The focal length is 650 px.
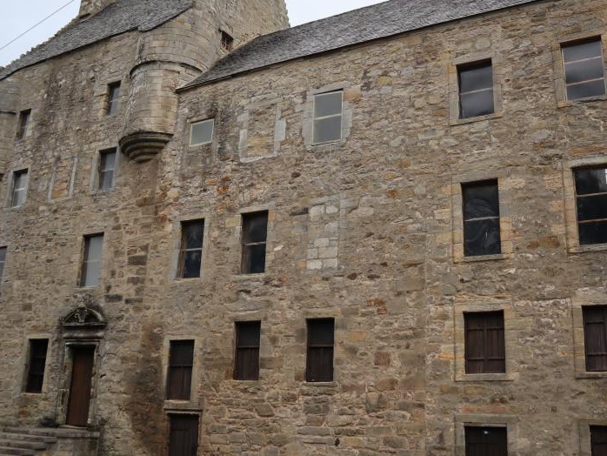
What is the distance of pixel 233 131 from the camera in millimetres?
17150

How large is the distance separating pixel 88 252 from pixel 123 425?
209 inches

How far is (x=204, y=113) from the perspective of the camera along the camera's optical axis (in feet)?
58.7

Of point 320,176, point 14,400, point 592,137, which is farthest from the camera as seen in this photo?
point 14,400

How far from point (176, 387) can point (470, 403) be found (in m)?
7.41

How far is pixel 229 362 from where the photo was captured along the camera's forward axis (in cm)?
1536

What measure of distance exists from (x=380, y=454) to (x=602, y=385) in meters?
4.40

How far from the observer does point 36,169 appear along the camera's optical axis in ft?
70.0

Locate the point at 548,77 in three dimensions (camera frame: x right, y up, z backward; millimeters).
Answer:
(5000, 3065, -13043)

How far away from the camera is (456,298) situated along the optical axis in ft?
41.9

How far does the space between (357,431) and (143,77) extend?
1152cm

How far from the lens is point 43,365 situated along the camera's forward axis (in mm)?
19079

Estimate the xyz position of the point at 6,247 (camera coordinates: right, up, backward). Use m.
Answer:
(-9.31, -0.61, -21.20)

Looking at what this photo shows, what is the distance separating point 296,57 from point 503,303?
27.2 feet

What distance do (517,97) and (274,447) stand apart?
9013mm

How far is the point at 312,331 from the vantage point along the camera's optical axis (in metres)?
14.6

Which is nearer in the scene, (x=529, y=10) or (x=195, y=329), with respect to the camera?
(x=529, y=10)

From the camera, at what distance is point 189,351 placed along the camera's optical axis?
639 inches

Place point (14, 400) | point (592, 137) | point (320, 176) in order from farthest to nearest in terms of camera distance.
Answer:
point (14, 400)
point (320, 176)
point (592, 137)

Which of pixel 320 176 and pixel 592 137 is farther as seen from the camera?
pixel 320 176

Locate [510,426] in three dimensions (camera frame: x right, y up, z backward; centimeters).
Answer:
(372, -358, -1161)

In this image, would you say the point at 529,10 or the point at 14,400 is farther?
the point at 14,400

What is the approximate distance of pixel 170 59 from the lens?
61.9ft
